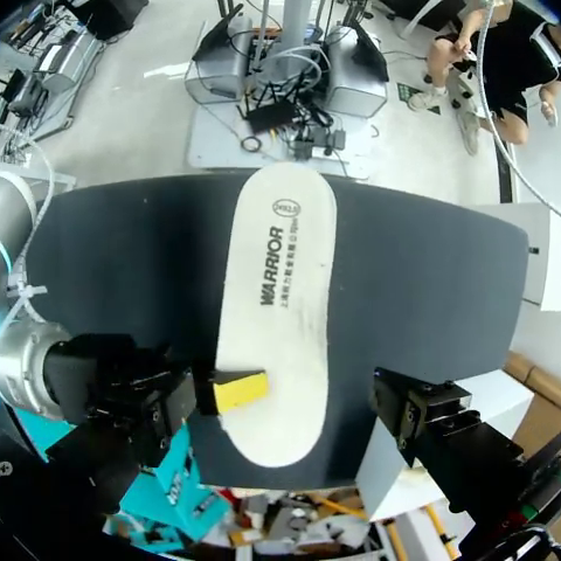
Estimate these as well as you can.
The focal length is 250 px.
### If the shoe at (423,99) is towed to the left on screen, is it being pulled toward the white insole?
Yes.

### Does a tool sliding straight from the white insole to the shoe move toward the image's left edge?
No.

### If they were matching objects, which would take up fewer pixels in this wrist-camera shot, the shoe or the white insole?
The shoe.

